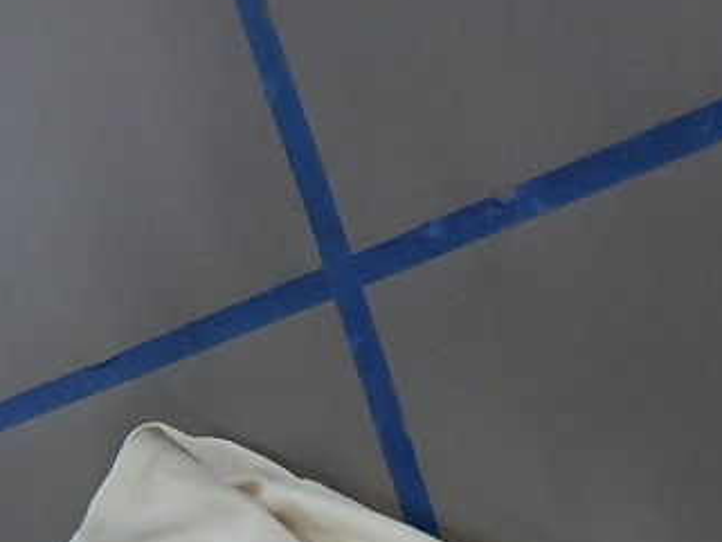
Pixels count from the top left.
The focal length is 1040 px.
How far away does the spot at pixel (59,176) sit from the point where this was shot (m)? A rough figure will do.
Close to 0.35 m.
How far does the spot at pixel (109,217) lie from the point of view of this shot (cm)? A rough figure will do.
It's 35 cm away.
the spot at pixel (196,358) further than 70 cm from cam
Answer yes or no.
No
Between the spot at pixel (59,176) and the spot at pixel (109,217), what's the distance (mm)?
Best guess: 25 mm.
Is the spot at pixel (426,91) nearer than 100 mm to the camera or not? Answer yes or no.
No
